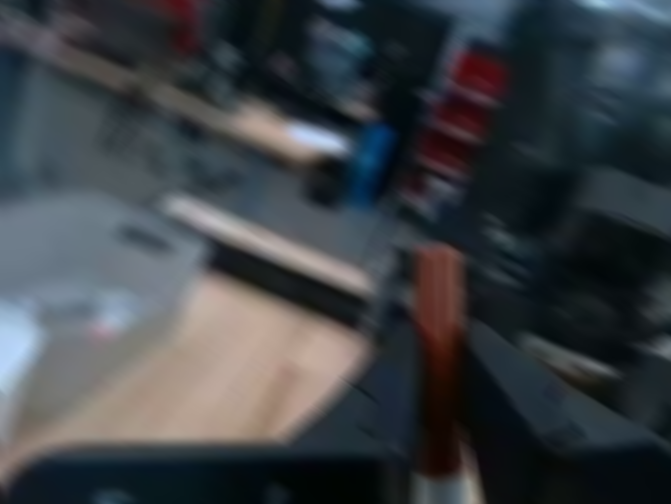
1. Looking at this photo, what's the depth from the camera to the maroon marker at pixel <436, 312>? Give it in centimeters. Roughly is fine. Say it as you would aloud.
ten centimetres
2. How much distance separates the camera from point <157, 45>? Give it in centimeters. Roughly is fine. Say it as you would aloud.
one hundred ninety-seven centimetres
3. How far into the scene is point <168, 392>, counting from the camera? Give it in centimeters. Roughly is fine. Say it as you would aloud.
forty-one centimetres
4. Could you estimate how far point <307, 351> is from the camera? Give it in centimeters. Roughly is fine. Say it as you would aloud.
fifty-three centimetres
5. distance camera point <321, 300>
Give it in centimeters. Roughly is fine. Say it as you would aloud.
sixty-one centimetres
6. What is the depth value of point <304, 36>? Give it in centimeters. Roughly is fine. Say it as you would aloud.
three hundred seventy-four centimetres
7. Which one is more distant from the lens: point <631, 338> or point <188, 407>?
point <188, 407>
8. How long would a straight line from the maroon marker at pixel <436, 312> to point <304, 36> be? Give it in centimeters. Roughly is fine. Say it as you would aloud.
three hundred ninety-eight centimetres
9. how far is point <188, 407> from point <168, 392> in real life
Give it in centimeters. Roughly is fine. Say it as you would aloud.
two centimetres
